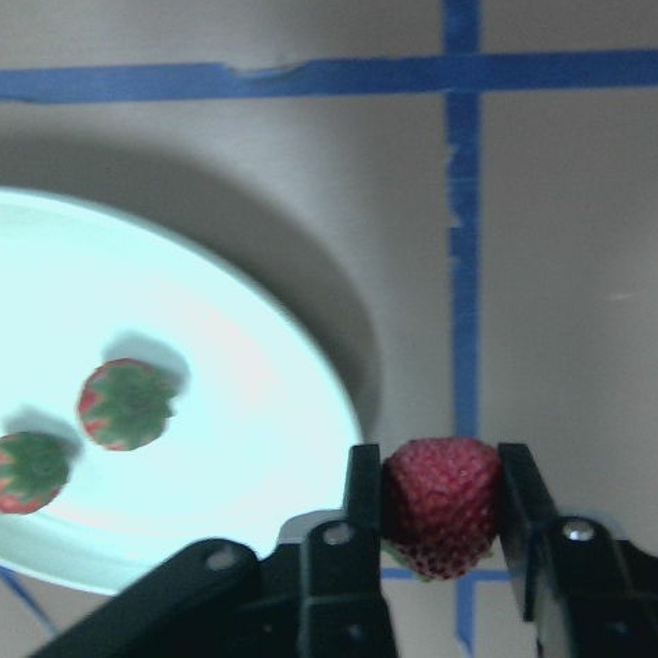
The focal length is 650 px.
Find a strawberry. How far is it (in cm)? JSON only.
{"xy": [440, 481], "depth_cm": 13.6}
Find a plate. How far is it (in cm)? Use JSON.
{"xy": [57, 286], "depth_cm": 21.2}
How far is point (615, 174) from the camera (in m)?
0.186
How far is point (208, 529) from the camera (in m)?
0.283
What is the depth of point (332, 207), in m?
0.197
